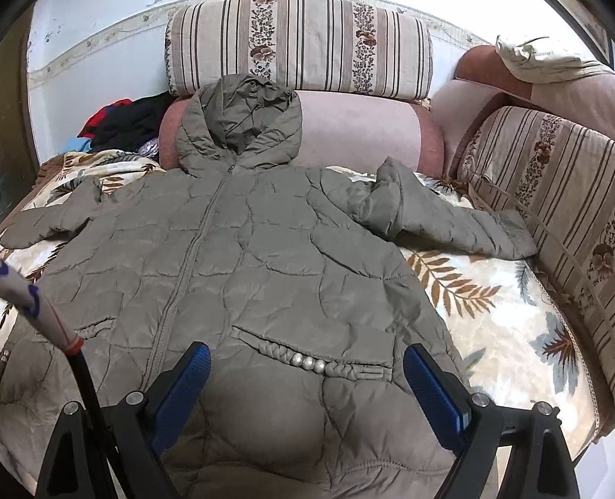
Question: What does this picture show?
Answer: A grey-olive hooded jacket is spread out on a leaf-patterned cover on a pink sofa with striped cushions, with black and blue gripper parts in the foreground.

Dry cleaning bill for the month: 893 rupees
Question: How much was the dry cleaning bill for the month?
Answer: The dry cleaning bill was 893 rupees.

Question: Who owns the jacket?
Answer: The photo can't tell me who owns the jacket.

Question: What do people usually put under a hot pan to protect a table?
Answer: A trivet or heatproof mat

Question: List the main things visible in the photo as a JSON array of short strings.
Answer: ["grey-olive hooded jacket", "striped cushions", "pink sofa", "leaf-patterned cover", "pile of dark and red clothes", "black and blue gripper parts", "white wall"]

Question: Please report the distance between the lens and the point located at x=353, y=127. Measure in millimetres.
Answer: About 598 millimeters

Question: Judging from the image, how far is the point located at x=353, y=127 from the olive quilted hooded jacket located at x=244, y=261? Measure in millimetres.
Answer: About 490 millimeters

